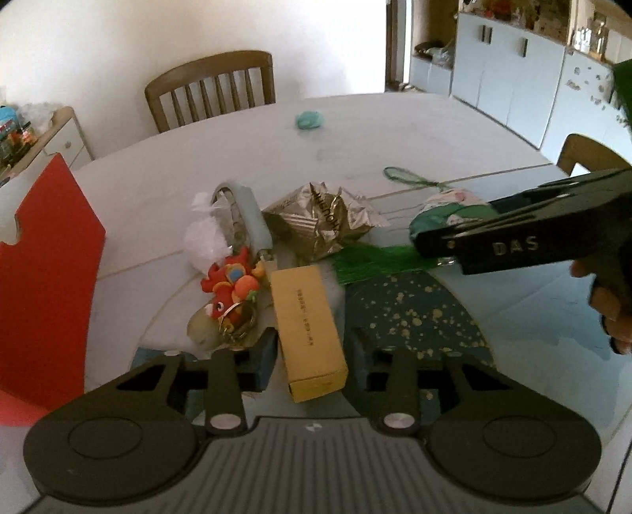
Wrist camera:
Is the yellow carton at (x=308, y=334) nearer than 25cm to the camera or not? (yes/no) yes
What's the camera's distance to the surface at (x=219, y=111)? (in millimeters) I'd estimate 935mm.
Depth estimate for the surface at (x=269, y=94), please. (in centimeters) The surface at (x=269, y=94) sits about 90.9cm away.
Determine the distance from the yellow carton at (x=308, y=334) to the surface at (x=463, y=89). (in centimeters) 257.8cm or so.
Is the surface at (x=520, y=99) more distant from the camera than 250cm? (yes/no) no
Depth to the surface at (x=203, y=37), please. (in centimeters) It's roughly 75.1cm from the lens.
